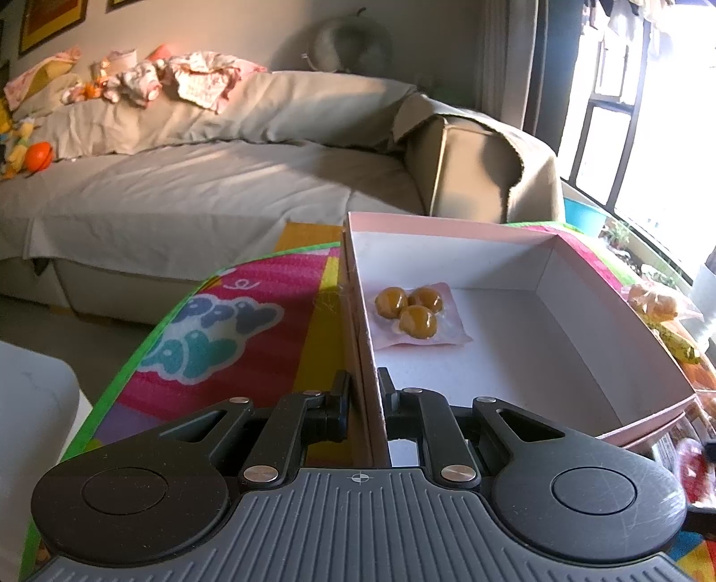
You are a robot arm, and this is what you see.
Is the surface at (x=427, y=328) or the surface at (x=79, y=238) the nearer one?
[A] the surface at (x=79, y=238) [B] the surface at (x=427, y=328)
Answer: B
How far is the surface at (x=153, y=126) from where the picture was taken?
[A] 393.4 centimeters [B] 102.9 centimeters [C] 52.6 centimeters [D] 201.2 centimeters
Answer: B
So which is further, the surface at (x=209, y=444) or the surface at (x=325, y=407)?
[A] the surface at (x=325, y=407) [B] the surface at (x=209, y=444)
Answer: A
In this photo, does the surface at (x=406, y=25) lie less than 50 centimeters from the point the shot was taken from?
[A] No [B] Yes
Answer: A
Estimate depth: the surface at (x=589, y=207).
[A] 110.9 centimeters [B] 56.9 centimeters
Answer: A
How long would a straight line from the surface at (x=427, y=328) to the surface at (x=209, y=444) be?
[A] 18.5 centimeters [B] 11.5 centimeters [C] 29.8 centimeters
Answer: A
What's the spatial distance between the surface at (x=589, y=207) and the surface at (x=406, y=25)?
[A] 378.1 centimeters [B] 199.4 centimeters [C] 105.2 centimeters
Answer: C
